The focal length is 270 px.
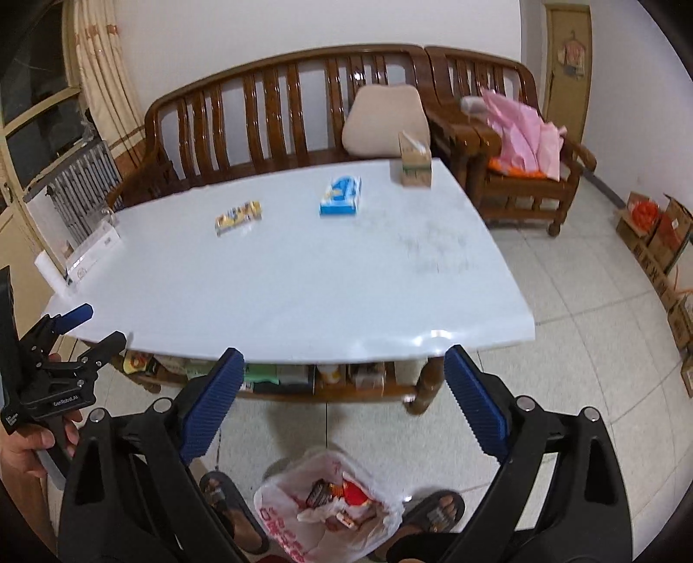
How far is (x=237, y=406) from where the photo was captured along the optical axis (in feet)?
2.378

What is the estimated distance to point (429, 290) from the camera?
1.029ft

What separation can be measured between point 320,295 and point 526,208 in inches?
46.46

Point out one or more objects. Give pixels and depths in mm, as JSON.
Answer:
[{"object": "armchair", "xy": [532, 182], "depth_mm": 879}, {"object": "tan carton", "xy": [415, 161], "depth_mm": 436}, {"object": "white table", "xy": [282, 286], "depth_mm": 344}, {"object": "wooden bench", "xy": [277, 99], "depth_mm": 1159}, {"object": "beige cushion", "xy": [383, 118], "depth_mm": 1056}, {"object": "white plastic bag", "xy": [329, 506], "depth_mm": 469}]

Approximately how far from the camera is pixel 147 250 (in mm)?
458

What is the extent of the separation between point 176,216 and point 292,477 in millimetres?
629

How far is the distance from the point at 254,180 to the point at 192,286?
1.126ft

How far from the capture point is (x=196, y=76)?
1037 mm

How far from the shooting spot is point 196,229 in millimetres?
477

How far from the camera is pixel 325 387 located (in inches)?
22.98

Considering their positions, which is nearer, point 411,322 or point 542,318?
point 411,322

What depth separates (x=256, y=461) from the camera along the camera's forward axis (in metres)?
0.603

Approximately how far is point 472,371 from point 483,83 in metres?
1.666

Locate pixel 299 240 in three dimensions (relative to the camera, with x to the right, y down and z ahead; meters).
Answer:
(-0.073, -0.059, 0.408)

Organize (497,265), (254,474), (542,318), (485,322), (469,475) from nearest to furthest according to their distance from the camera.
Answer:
(485,322) → (497,265) → (469,475) → (254,474) → (542,318)

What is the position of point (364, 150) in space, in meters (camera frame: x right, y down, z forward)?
(0.082, -0.590, 1.133)

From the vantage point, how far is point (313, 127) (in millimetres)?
1318

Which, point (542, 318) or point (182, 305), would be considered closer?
point (182, 305)
